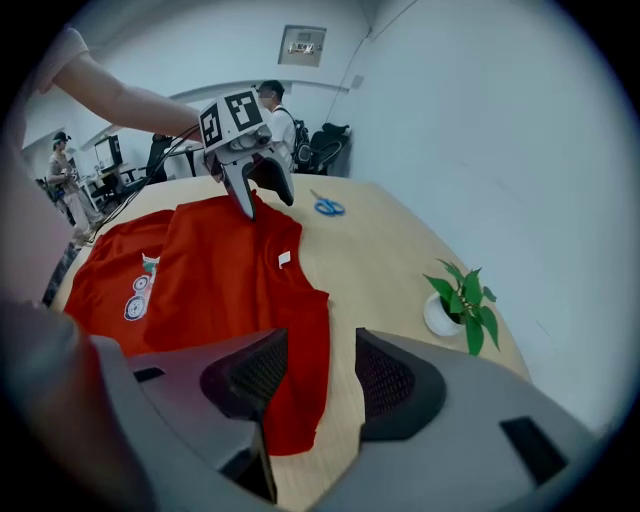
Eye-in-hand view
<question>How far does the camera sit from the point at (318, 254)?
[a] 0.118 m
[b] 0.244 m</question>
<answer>b</answer>
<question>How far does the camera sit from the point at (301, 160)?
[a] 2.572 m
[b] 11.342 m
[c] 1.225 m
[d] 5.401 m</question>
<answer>c</answer>
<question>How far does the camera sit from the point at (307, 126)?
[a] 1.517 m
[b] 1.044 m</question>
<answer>a</answer>
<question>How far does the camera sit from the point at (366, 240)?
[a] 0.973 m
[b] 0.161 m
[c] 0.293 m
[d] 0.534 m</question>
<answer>c</answer>
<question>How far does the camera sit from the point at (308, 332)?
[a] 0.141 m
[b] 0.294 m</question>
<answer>a</answer>
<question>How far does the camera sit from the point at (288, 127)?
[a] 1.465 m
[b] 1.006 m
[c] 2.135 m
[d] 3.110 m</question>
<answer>b</answer>
